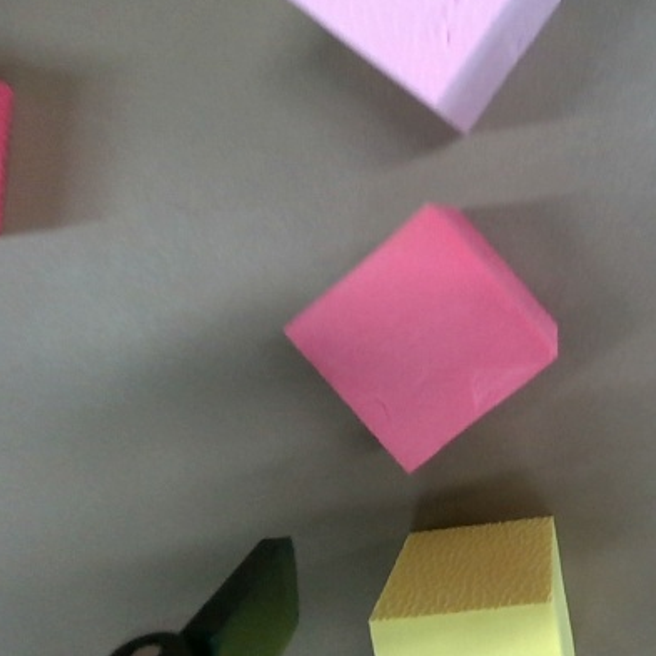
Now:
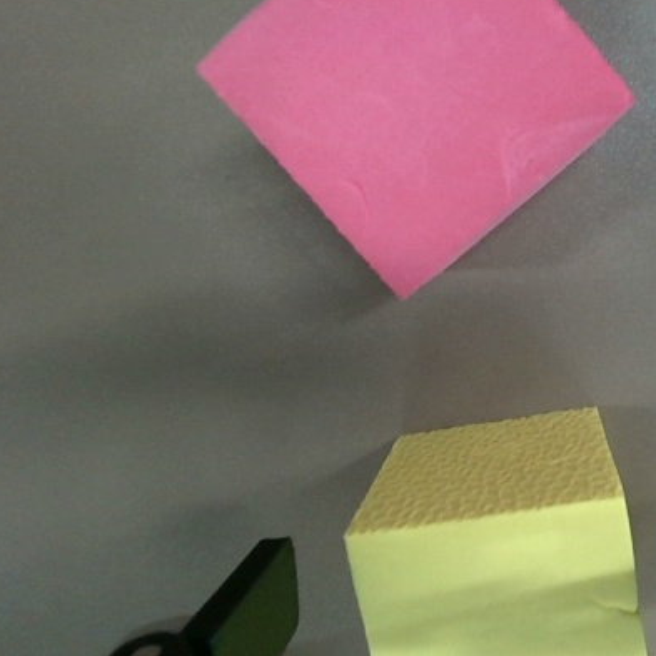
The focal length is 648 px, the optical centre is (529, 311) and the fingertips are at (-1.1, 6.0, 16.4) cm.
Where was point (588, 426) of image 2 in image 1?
[542, 536]
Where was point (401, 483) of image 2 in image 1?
[408, 578]
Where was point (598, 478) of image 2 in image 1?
[538, 585]
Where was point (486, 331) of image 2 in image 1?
[473, 460]
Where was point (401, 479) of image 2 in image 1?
[408, 575]
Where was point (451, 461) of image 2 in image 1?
[444, 561]
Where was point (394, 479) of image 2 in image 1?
[403, 575]
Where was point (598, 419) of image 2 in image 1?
[552, 529]
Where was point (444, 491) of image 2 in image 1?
[437, 588]
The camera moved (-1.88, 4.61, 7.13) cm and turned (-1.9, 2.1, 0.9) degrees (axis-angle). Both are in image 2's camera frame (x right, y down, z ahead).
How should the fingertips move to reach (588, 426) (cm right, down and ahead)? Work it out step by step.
In image 1: (542, 536)
Lens distortion: small
Without the rotation = (542, 536) rotated by (1.9, -2.1, -0.9) degrees = (522, 512)
Parallax in y = 512 - 426 = 86 px
Pixels from centre = 512 - 311 = 201 px
Depth = (focal length × move down - pixels from centre × move ahead) / parallax = (648 × 4.61 - 201 × 7.13) / 86 = (2987.28 - 1433.13) / 86 = 1554.15 / 86 = 18.1 cm
Right of the camera = (x - centre x) × depth / focal length = (588 - 529) × 18.1 / 648 = 1.6 cm
Down from the camera = (y - centre y) × depth / focal length = (426 - 311) × 18.1 / 648 = 3.2 cm
Offset = (right, down, depth) - fingertips = (1.6, 3.2, 18.1) - (-1.1, 6.0, 16.4) = (2.7, -2.8, 1.7) cm
Would the fingertips close on that exact spot? no
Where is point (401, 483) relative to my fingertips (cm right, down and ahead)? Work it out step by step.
In image 1: (408, 578)
Lens distortion: small
Without the rotation = (408, 578) rotated by (1.9, -2.1, -0.9) degrees = (389, 557)
Parallax in y = 557 - 483 = 74 px
Pixels from centre = 557 - 311 = 246 px
Depth = (focal length × move down - pixels from centre × move ahead) / parallax = (648 × 4.61 - 246 × 7.13) / 74 = (2987.28 - 1753.98) / 74 = 1233.3 / 74 = 16.7 cm
Right of the camera = (x - centre x) × depth / focal length = (401 - 529) × 16.7 / 648 = -3.3 cm
Down from the camera = (y - centre y) × depth / focal length = (483 - 311) × 16.7 / 648 = 4.4 cm
Offset = (right, down, depth) - fingertips = (-3.3, 4.4, 16.7) - (-1.1, 6.0, 16.4) = (-2.2, -1.6, 0.3) cm
Would the fingertips close on that exact spot? maybe
